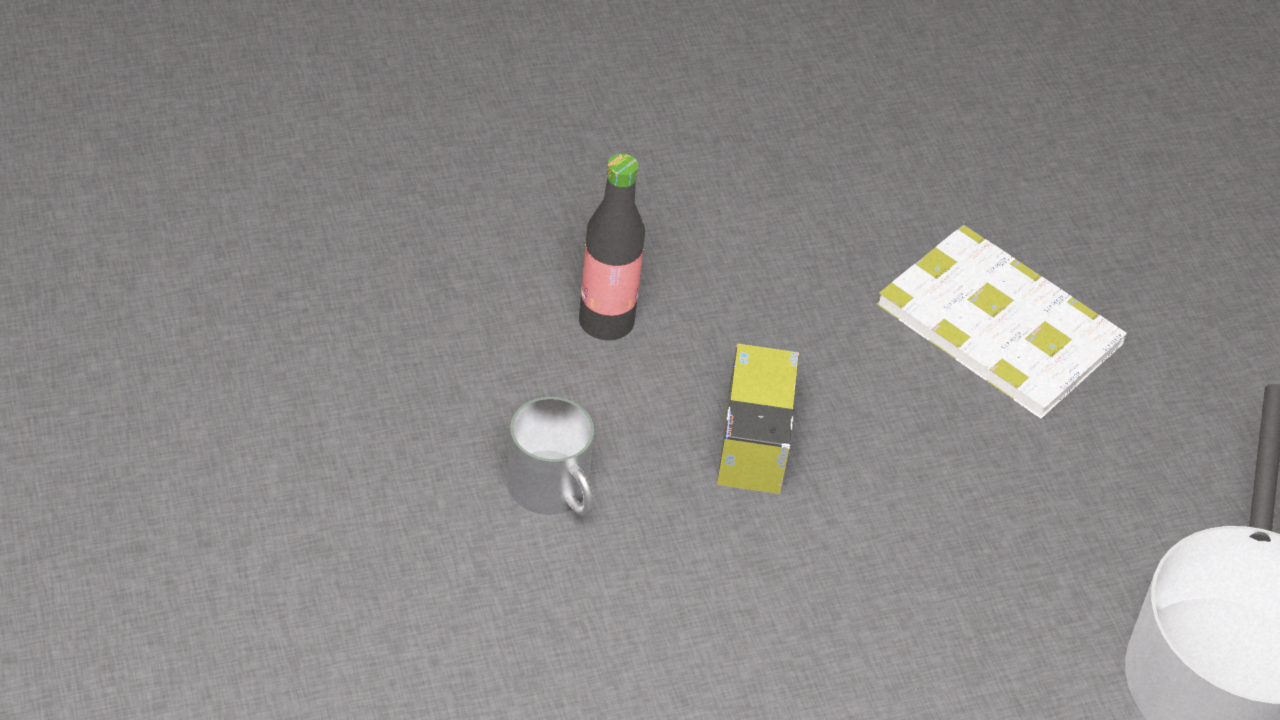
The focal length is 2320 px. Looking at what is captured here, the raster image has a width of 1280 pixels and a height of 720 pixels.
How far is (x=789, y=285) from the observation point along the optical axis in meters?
2.538

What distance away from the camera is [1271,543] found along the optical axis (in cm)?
222.4

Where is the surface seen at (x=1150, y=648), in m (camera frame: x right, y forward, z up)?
(0.475, 2.159, -0.269)

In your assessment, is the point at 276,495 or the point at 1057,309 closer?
the point at 276,495

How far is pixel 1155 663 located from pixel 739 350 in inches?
20.51

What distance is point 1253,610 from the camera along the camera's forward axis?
229.2 centimetres

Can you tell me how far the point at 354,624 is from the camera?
2200 millimetres

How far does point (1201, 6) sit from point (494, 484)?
118.2 centimetres

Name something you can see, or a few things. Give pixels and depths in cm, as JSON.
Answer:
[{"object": "bottle", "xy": [613, 256], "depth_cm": 236.7}, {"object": "book", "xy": [1002, 320], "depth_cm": 250.4}]

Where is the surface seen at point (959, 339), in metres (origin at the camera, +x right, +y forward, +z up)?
(0.342, 2.481, 0.022)

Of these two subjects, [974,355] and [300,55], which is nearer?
[974,355]

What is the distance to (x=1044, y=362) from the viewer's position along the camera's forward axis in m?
2.469

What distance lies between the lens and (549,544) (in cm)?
228.1

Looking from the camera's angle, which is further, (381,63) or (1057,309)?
(381,63)

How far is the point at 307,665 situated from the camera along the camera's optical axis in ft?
7.106

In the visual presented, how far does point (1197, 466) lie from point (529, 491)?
2.304 feet

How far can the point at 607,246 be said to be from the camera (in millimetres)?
2359

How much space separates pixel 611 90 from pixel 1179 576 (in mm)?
900
